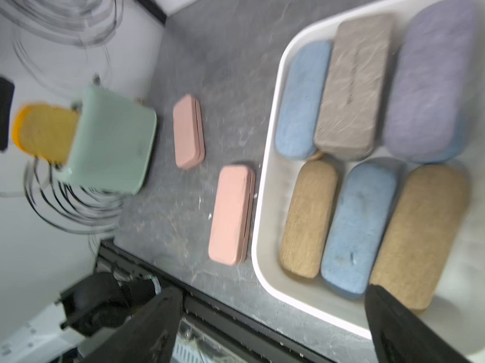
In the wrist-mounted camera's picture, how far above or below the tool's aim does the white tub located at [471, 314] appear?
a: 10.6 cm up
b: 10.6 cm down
b
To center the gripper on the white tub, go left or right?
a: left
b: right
b
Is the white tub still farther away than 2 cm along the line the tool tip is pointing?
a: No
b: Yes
b
